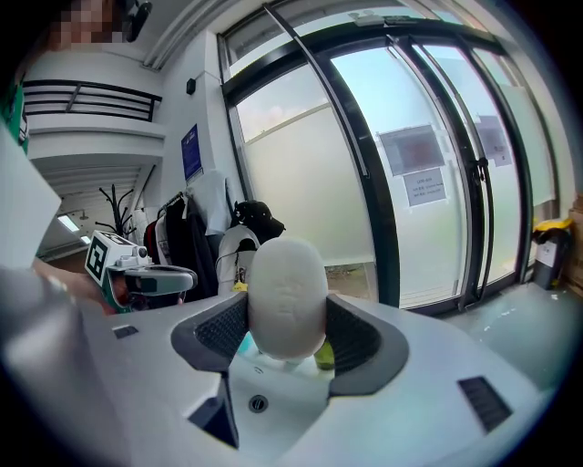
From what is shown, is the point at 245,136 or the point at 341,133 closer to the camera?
the point at 341,133

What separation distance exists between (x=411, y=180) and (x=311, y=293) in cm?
106.8

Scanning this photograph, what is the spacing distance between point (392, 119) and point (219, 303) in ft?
4.066

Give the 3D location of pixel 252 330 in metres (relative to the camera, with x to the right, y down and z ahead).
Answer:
(-0.027, 0.074, 0.085)

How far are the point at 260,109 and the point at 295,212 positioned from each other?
1.065 m

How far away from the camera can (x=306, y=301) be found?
0.086 metres

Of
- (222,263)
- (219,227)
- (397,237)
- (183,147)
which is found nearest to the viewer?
(222,263)

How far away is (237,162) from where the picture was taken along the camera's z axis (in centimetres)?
112.6

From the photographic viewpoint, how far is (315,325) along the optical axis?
83mm

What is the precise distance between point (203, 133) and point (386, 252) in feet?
5.493

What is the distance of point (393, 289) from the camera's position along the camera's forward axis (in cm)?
84.1

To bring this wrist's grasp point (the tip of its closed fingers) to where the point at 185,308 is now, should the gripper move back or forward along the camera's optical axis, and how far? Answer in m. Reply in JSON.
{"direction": "back", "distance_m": 0.056}

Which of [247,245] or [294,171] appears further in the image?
[294,171]

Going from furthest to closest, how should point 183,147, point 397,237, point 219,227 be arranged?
point 183,147 > point 397,237 > point 219,227

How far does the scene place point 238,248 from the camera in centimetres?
68.5

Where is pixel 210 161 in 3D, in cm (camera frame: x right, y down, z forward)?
(-60.7, -51.7, 91.2)

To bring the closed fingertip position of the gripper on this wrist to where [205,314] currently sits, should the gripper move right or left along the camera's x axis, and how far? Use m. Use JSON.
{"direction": "left", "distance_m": 0.033}

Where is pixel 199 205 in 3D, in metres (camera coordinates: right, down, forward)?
(-0.591, -0.154, 0.805)

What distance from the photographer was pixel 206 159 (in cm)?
92.5

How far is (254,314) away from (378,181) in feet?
3.187

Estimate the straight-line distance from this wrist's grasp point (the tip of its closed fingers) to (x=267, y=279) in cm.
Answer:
3.3

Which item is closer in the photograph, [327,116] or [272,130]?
[327,116]

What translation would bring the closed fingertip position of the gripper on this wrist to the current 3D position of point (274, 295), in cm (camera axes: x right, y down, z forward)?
(-0.3, -1.1, -2.5)

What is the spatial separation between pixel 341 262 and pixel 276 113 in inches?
54.91

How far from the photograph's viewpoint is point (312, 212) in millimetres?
1058

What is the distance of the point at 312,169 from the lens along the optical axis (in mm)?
992

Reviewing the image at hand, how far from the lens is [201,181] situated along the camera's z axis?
2.568 ft
